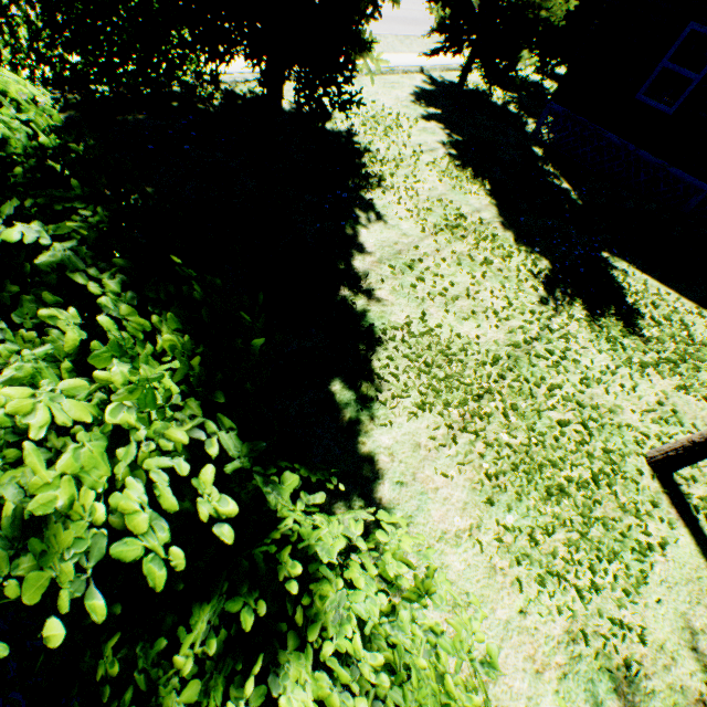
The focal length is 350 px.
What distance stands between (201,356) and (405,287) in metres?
4.67

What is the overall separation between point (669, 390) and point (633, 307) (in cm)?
204

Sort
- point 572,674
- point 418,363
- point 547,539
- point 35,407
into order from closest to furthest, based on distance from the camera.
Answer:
1. point 35,407
2. point 572,674
3. point 547,539
4. point 418,363

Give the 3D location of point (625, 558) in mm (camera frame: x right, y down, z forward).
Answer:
(3012, 2267, 3910)

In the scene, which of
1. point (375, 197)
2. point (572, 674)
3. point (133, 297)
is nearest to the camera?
point (133, 297)

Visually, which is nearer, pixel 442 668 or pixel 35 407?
pixel 35 407

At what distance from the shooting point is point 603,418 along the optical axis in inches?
196

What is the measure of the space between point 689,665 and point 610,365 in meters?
3.83

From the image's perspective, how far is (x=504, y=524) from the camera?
376cm

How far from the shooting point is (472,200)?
26.7 feet

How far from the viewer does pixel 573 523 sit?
13.0ft

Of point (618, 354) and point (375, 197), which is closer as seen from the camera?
point (618, 354)

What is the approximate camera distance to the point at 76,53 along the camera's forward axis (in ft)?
18.5

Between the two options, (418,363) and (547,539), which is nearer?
(547,539)

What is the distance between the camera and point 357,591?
1431 millimetres

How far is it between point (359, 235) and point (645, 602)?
6.11 meters

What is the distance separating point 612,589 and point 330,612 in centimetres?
385

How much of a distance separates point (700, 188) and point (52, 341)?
14.2 m

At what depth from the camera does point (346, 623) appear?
1.33 metres

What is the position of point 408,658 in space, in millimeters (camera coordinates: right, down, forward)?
(195, 1089, 1260)

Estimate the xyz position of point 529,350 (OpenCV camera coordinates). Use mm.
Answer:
(2771, -43, 5559)

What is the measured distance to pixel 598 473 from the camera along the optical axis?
4395 mm

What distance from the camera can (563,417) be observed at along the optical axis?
4.91 m
